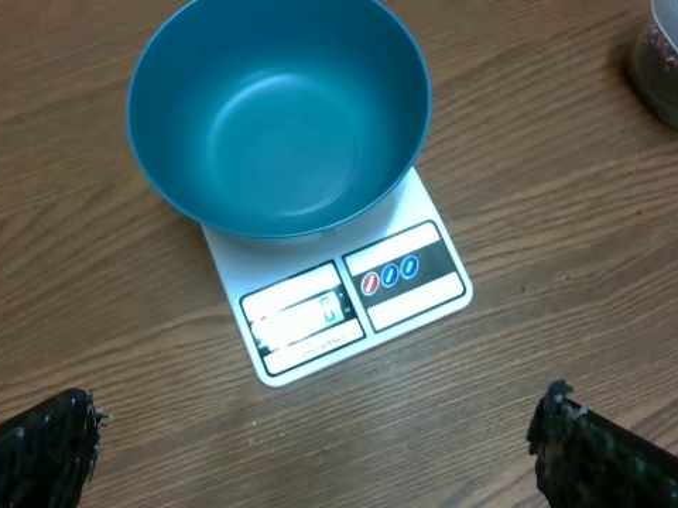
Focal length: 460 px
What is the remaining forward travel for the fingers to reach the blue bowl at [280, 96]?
26.1 centimetres.

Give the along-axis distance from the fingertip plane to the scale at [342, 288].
18.9 centimetres.

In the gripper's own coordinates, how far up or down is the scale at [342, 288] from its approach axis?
Down: 8.0 centimetres.

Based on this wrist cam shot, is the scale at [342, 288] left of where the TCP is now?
No.

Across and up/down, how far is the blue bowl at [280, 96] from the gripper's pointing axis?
Left: 2.8 centimetres, then up: 3.1 centimetres.

